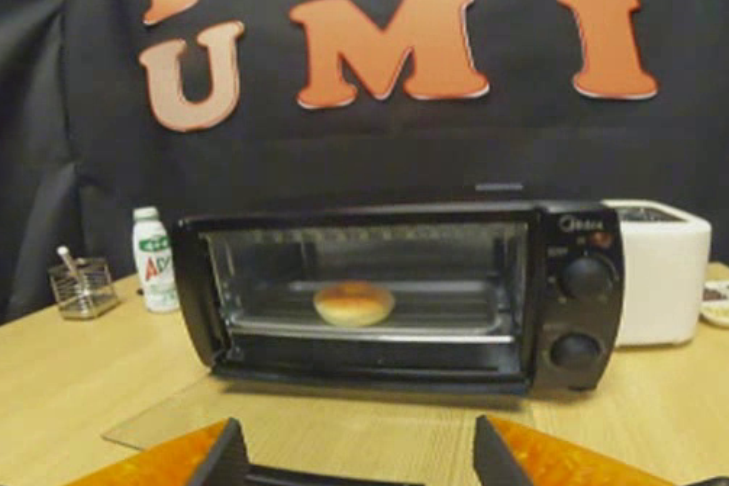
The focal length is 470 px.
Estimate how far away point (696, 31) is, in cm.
62.6
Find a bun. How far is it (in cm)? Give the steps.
Pixel: (351, 303)
Opposite edges: (313, 303), (394, 303)
Size in pixels = 394 - 313 = 81 px
True size ≈ 6.9 cm
Depth = focal length × true size / size in pixels = 470 × 6.9 / 81 = 40.0 cm
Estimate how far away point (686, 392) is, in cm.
30.5
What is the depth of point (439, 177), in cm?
86.6
